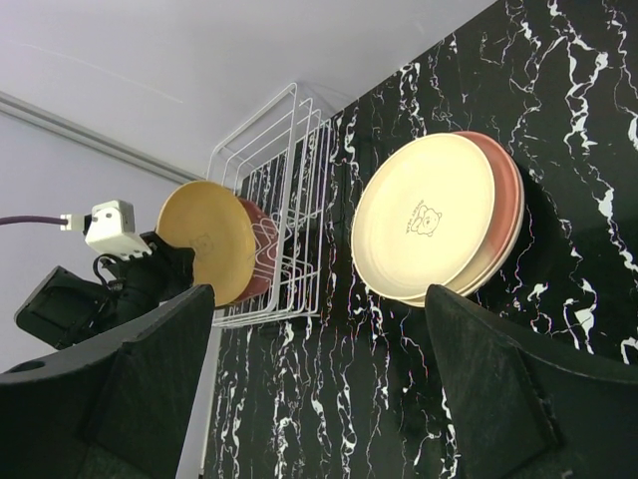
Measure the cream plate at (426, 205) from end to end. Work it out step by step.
Real span ≈ 19.5 cm
Edge pixels: (372, 289), (473, 144)
Span in the image = √((473 − 372)² + (289 − 144)²) = 177 px
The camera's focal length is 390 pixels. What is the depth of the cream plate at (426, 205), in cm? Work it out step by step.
Distance from the camera = focal length × real span / span in the image = 390 × 19.5 / 177 = 43.0 cm
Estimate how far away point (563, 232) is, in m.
0.384
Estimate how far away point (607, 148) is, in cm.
37.6
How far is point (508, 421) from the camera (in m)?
0.084
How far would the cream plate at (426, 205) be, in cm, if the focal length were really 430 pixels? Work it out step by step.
Distance from the camera = focal length × real span / span in the image = 430 × 19.5 / 177 = 47.4 cm
